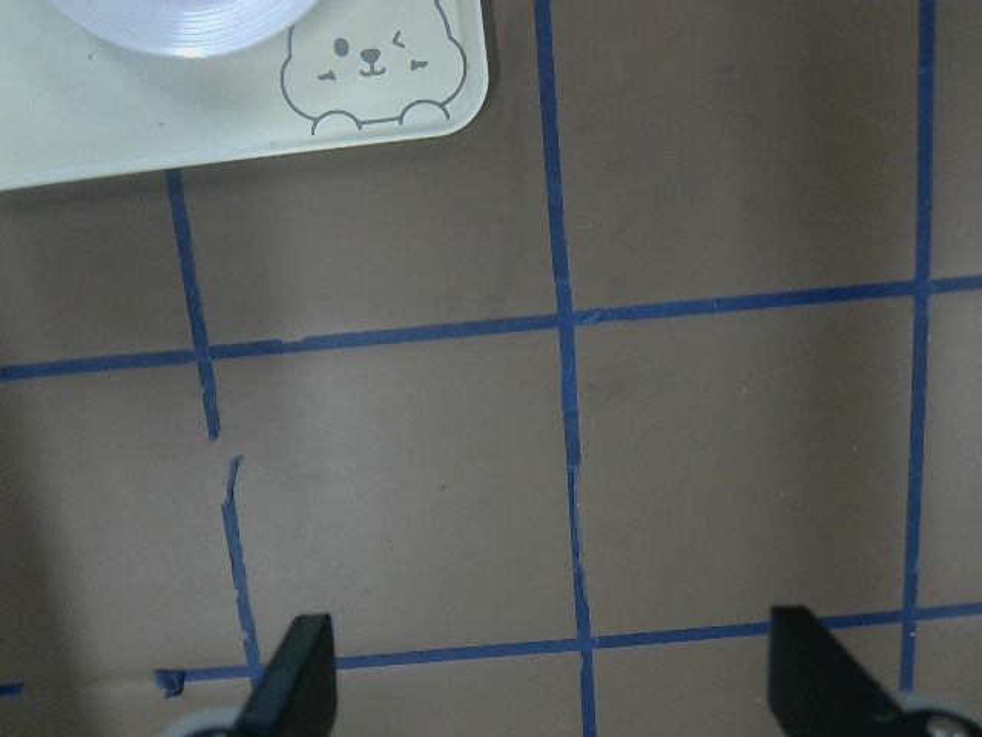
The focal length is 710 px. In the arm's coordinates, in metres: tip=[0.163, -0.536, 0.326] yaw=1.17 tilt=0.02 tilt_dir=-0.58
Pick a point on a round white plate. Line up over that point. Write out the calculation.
Round white plate: pixel (189, 29)
Spot straight below the gripper: (514, 390)
Error right in the picture ≈ -0.196 m
Error up in the picture ≈ 0.231 m
Picture right, in the arm's axes = (cos(yaw), sin(yaw)) = (cos(1.17), sin(1.17)) = (0.390, 0.921)
Picture up, in the arm's axes = (-sin(yaw), cos(yaw)) = (-0.921, 0.390)
Move = error right × picture right + error up × picture up = -0.196 × (0.390, 0.921) + 0.231 × (-0.921, 0.390) = (-0.289, -0.090) m
New position = tip + move = (0.163, -0.536) + (-0.289, -0.090) = (-0.126, -0.626) m
Length of the move = √((-0.289)² + (-0.090)²) = 0.303 m
Lined up before moving (within 0.02 m)? 0.303 ≥ 0.02, so no
